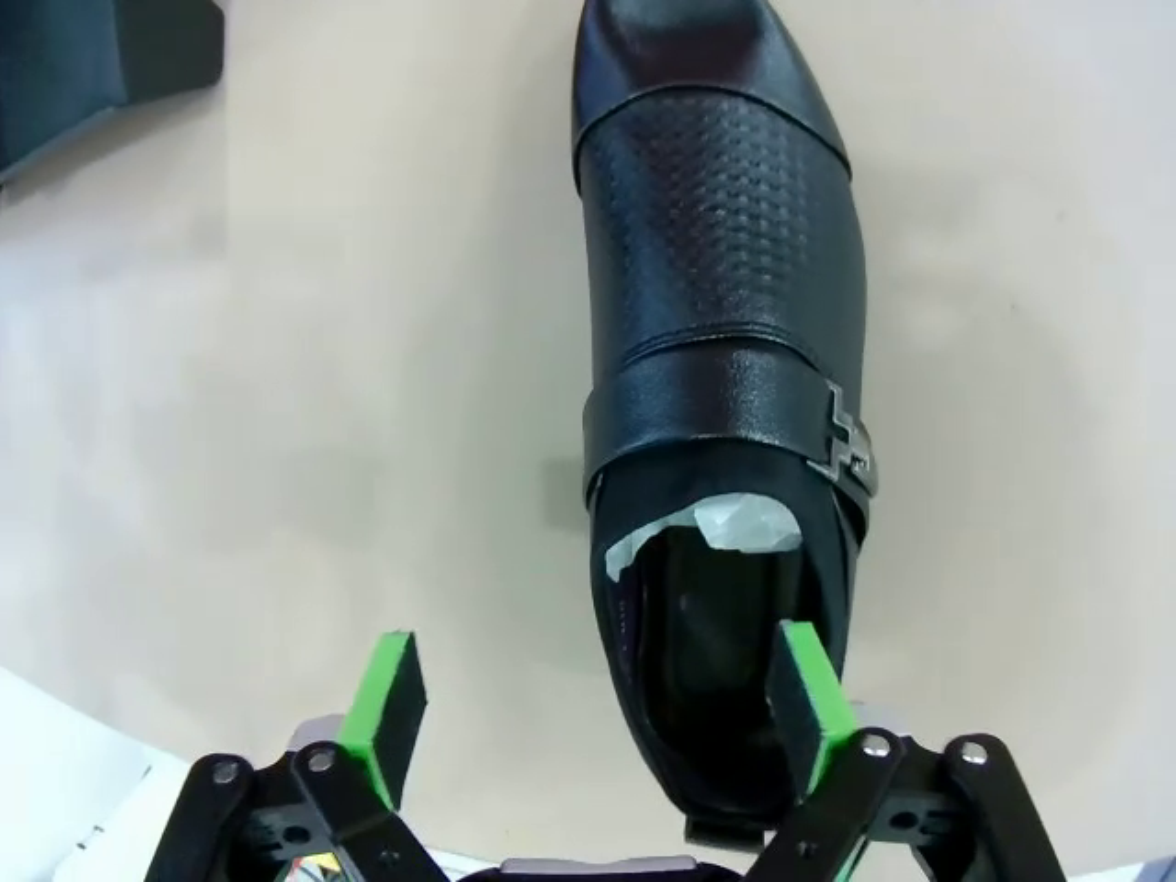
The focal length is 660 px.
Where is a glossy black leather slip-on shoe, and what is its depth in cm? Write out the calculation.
Pixel: (712, 166)
Edge pixels: (584, 421), (858, 412)
Apparent span = sqrt((858 - 584)**2 + (421 - 412)**2) = 274 px
True span ~ 6.9 cm
Depth = focal length * true span / apparent span = 660 * 6.9 / 274 = 16.6 cm
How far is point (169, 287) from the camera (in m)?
0.271
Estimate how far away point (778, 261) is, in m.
0.151
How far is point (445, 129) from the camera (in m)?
0.223
